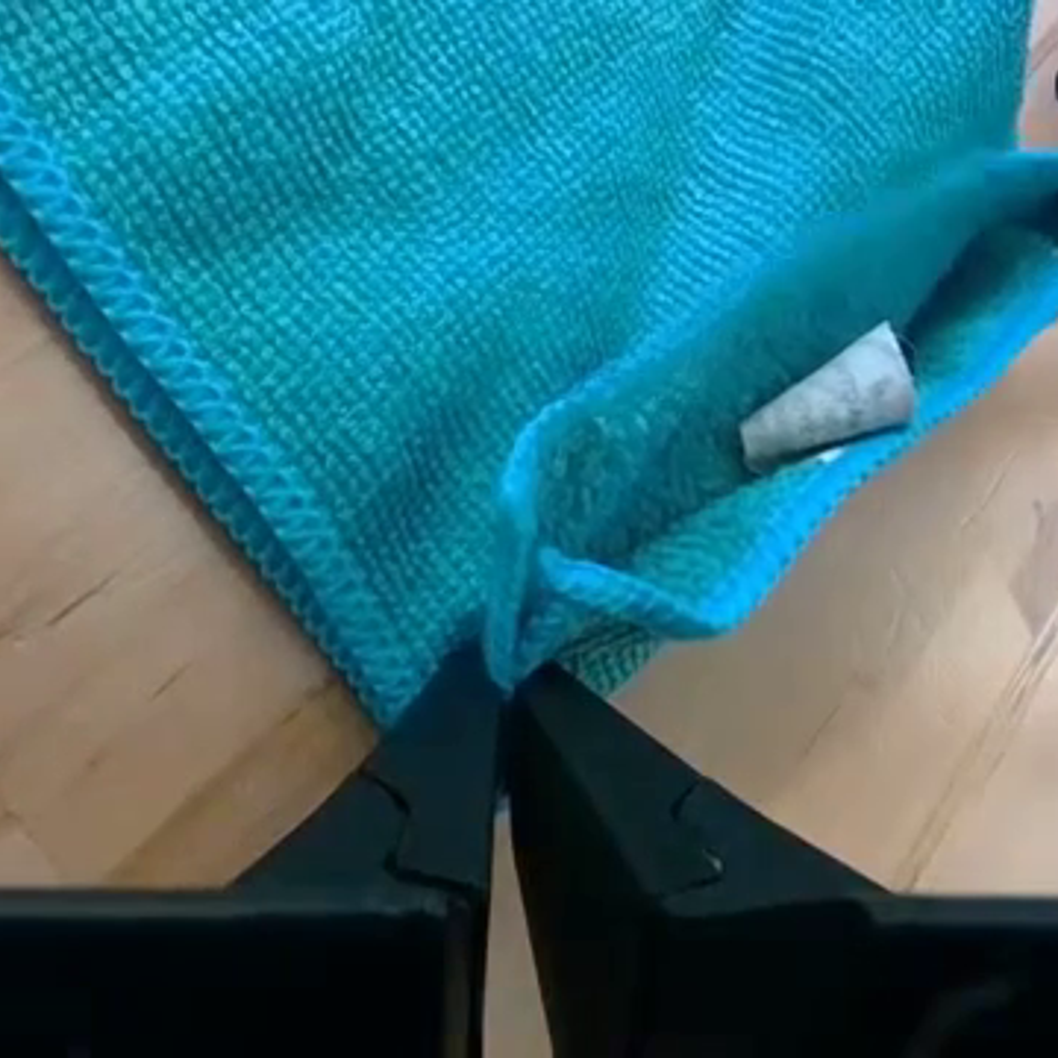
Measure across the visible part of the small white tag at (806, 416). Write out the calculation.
Physical span ≈ 2.5 cm
Opposite edges: (741, 449), (907, 367)
Apparent span = √((907 - 741)² + (449 - 367)²) = 185 px
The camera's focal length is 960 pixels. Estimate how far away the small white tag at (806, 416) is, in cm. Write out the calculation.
Depth = focal length · physical span / apparent span = 960 · 2.5 / 185 = 13.0 cm
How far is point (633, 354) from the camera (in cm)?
12.3
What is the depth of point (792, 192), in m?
0.14
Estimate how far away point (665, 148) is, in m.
0.13
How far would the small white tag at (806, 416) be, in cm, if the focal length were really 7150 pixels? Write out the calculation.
Depth = focal length · physical span / apparent span = 7150 · 2.5 / 185 = 96.6 cm
